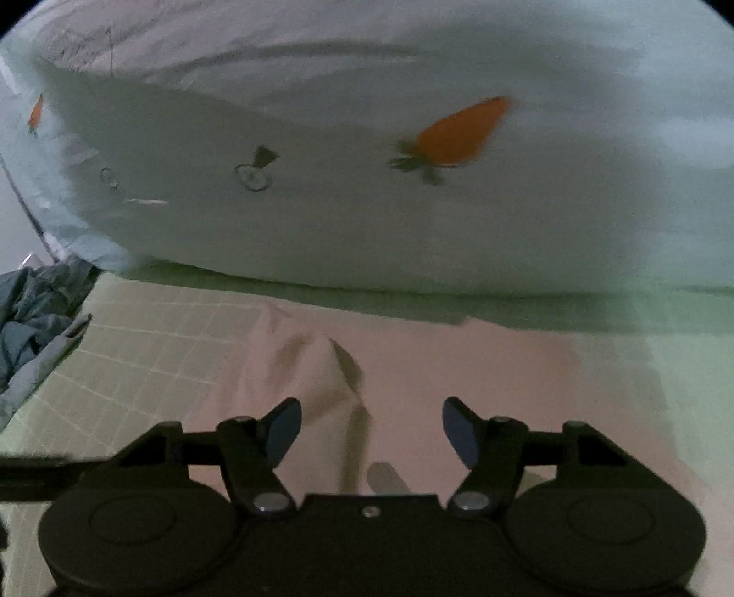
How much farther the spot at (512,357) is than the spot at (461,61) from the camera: 4.5 inches.
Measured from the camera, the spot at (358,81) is 5.2 inches away.
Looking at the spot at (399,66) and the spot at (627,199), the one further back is the spot at (627,199).
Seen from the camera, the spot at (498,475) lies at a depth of 2.5 inches.
